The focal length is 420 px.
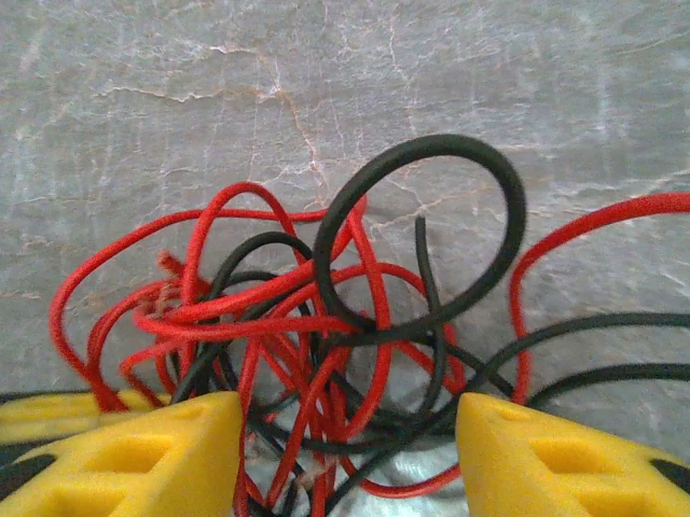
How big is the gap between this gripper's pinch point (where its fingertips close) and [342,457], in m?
0.051

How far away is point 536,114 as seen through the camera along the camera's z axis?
0.428ft

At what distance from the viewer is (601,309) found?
119mm

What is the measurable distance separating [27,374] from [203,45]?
17.5cm

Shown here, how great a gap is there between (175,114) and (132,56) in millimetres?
43

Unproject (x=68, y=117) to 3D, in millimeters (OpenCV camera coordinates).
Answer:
(-140, -68, 208)

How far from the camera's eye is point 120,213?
7.44 inches

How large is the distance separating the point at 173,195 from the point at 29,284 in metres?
0.096

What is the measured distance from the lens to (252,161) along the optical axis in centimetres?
16.6

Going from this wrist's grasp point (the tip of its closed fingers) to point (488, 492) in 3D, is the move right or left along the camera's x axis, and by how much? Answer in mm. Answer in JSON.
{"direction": "right", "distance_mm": 24}

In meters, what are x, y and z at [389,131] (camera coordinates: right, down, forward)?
(0.014, -0.043, 0.147)

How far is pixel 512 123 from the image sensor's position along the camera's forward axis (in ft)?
0.436

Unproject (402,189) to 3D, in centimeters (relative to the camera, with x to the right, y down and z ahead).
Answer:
(1.8, -2.2, 14.4)

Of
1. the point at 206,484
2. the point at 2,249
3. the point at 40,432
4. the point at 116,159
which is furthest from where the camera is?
the point at 2,249

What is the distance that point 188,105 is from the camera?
0.181 metres

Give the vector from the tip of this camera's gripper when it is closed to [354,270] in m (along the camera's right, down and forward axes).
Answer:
(0.001, -0.030, 0.045)

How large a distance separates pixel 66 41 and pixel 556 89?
0.766 ft

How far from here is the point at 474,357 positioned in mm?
126

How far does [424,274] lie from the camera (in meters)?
0.132

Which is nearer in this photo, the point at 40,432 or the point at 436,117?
the point at 40,432

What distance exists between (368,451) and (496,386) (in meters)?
0.043

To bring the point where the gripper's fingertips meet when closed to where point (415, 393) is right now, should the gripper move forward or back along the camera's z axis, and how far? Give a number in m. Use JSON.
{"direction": "forward", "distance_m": 0.042}

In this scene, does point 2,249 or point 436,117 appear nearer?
point 436,117

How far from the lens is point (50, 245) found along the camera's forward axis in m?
0.204

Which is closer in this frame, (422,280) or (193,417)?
(193,417)

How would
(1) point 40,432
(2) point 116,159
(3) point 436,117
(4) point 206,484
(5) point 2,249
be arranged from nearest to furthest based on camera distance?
(4) point 206,484, (1) point 40,432, (3) point 436,117, (2) point 116,159, (5) point 2,249

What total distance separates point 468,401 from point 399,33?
0.414ft
